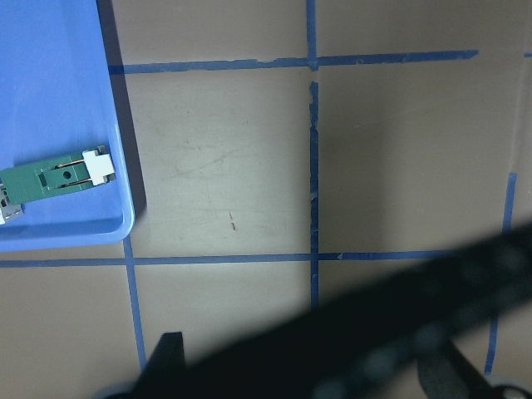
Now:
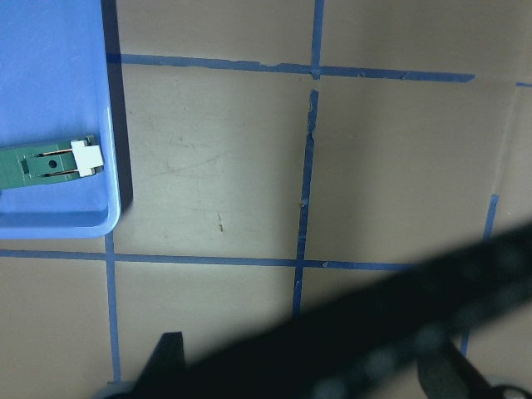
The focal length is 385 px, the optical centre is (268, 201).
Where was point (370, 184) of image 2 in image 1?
[379, 171]
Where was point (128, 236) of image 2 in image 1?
[144, 240]
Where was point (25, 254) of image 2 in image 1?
[51, 264]
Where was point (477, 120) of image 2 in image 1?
[486, 96]
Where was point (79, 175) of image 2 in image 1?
[92, 184]
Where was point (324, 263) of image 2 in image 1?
[339, 255]
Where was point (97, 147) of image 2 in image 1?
[107, 156]
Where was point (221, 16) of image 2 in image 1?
[215, 18]
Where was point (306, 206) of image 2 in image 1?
[315, 199]
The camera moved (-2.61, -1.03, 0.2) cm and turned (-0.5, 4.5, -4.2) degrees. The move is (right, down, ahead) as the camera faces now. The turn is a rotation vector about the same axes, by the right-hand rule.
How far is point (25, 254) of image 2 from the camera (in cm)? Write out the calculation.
Same point in image 1: (51, 264)
Lens distortion: small
Without the rotation = (51, 264) rotated by (0.5, -4.5, 4.2) degrees = (5, 246)
Parallax in x = 5 - 25 = -20 px
Pixels from centre = 5 - 268 = -263 px
Depth = (focal length * move right - pixels from centre * move ahead) / parallax = (385 * (-2.61) - (-263) * 0.2) / (-20) = (-1004.85 - (-52.6)) / (-20) = -952.25 / (-20) = 47.6 cm
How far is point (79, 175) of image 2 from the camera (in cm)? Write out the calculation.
Same point in image 1: (92, 184)
Lens distortion: small
Without the rotation = (92, 184) rotated by (0.5, -4.5, 4.2) degrees = (56, 165)
Parallax in x = 56 - 79 = -23 px
Pixels from centre = 56 - 268 = -212 px
Depth = (focal length * move right - pixels from centre * move ahead) / parallax = (385 * (-2.61) - (-212) * 0.2) / (-23) = (-1004.85 - (-42.4)) / (-23) = -962.45 / (-23) = 41.8 cm
